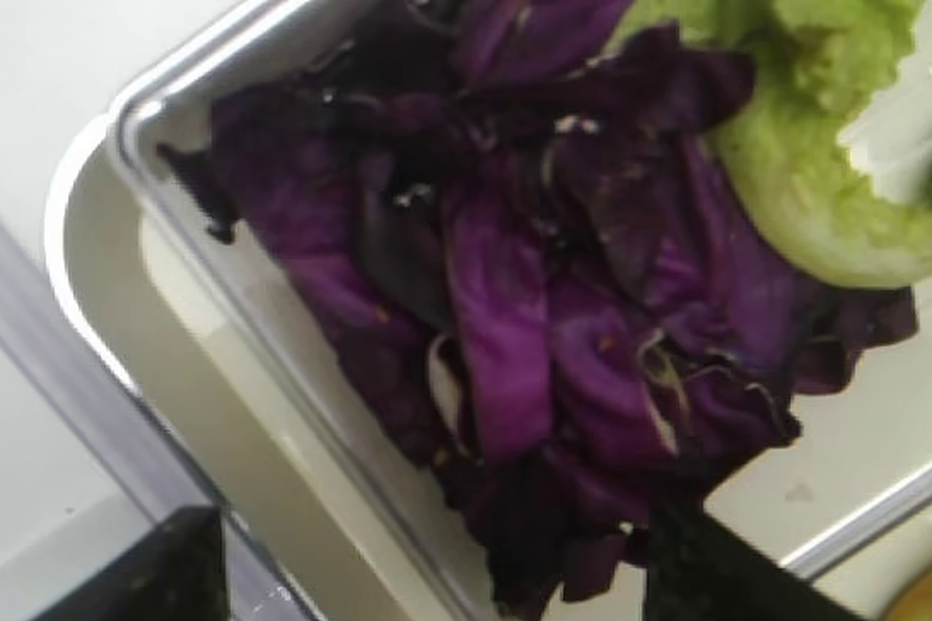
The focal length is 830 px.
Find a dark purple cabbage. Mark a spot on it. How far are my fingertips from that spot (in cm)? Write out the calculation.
Where the fingertips would meet: at (438, 562), depth ≈ 12.1 cm
Dark purple cabbage: at (477, 186), depth ≈ 15.4 cm
Ahead = object depth − fingertip depth = 15.4 − 12.1 = 3.3 cm
Right of the fingertips ≈ 0.7 cm
Down from the fingertips ≈ -6.2 cm
Straight-line distance = √(ahead² + right² + down²) = √(3.3² + 0.7² + (-6.2)²) = 7.1 cm
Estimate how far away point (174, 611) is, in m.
0.098
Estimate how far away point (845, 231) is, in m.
0.176
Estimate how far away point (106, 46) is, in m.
0.169
